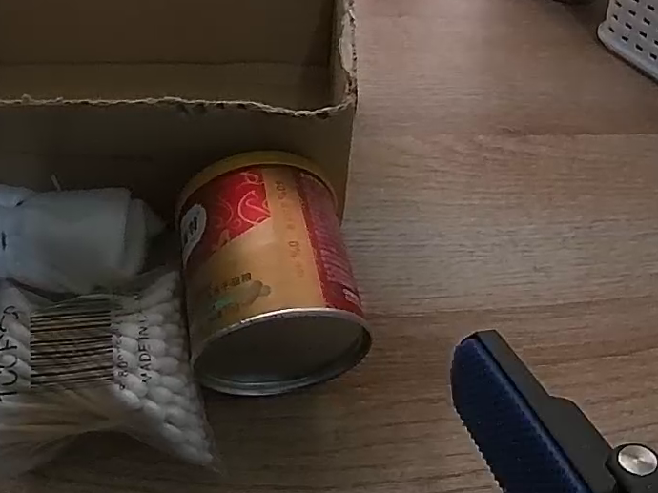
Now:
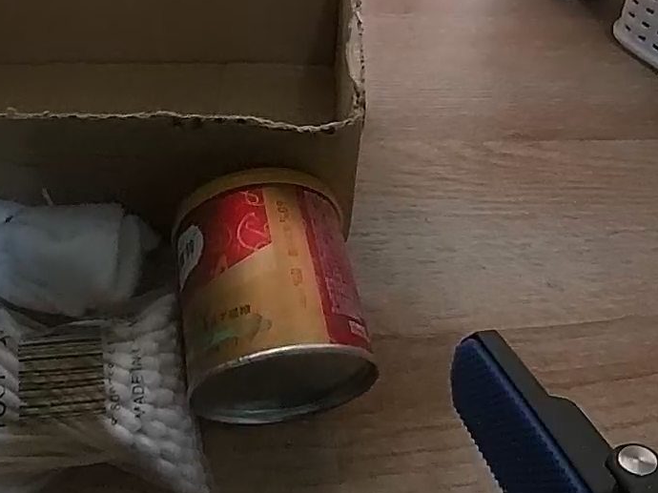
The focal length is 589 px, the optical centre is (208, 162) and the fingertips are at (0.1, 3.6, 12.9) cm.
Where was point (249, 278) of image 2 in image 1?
[249, 249]
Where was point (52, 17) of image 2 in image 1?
[60, 18]
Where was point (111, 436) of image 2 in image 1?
[118, 401]
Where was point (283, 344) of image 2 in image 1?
[282, 307]
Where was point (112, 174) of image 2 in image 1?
[119, 160]
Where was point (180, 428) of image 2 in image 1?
[184, 395]
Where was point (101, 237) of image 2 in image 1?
[109, 219]
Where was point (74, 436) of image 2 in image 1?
[82, 404]
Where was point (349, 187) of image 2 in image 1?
[343, 175]
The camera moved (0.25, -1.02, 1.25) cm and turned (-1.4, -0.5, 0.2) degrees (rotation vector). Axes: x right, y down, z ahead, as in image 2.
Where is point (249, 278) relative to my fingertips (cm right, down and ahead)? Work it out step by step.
In image 1: (249, 249)
Lens distortion: small
With the camera's turn undone = (249, 249) rotated by (1.4, 0.5, -0.2) degrees = (254, 234)
Parallax in y = 234 - 278 = -44 px
Pixels from centre = 234 - 162 = 72 px
Depth = (focal length * move down - pixels from centre * move ahead) / parallax = (589 * (-1.02) - 72 * 1.25) / (-44) = (-600.78 - 90) / (-44) = -690.78 / (-44) = 15.7 cm
Right of the camera = (x - centre x) * depth / focal length = (249 - 208) * 15.7 / 589 = 1.1 cm
Down from the camera = (y - centre y) * depth / focal length = (278 - 162) * 15.7 / 589 = 3.1 cm
From the fingertips = (right, down, depth) - fingertips = (1.1, 3.1, 15.7) - (0.1, 3.6, 12.9) = (1.0, -0.5, 2.8) cm
Between the fingers? no
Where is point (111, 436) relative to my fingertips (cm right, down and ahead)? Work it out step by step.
In image 1: (118, 401)
Lens distortion: too large to triangulate
Estimated depth ~ 14.9 cm
Right of the camera ~ -2.7 cm
Down from the camera ~ 7.6 cm
From the fingertips = (right, down, depth) - fingertips = (-2.7, 7.6, 14.9) - (0.1, 3.6, 12.9) = (-2.8, 4.0, 2.0) cm
Between the fingers? no
